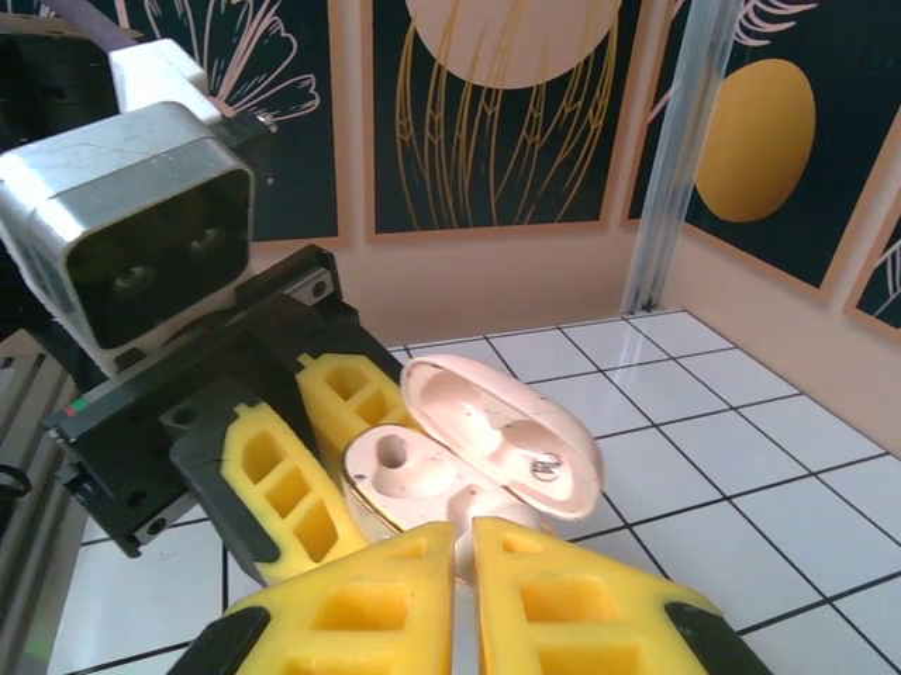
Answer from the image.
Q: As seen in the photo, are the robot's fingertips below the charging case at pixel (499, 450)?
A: Yes.
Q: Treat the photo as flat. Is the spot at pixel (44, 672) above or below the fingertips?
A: The spot at pixel (44, 672) appears below the fingertips in the photo.
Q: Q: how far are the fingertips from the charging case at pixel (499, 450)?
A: Close to 3.5 cm.
